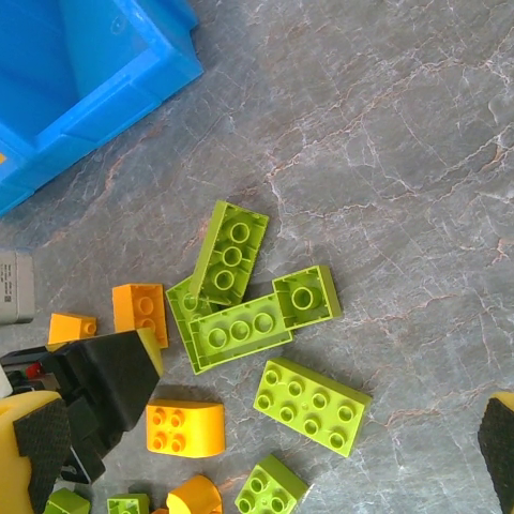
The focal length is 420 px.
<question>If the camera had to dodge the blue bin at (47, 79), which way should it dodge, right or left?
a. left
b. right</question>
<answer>b</answer>
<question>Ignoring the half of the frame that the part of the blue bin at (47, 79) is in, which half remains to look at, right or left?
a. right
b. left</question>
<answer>a</answer>
